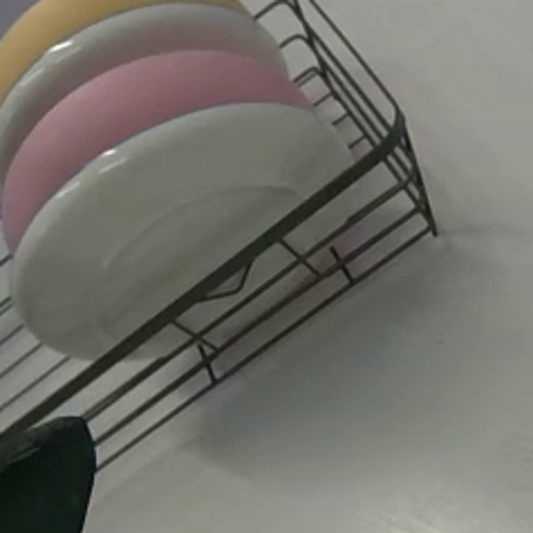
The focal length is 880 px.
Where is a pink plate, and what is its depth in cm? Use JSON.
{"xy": [146, 92], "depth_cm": 43.4}
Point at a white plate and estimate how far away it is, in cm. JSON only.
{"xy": [166, 204], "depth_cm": 43.3}
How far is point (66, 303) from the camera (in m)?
0.455
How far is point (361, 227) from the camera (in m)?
0.593
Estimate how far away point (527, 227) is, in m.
0.532
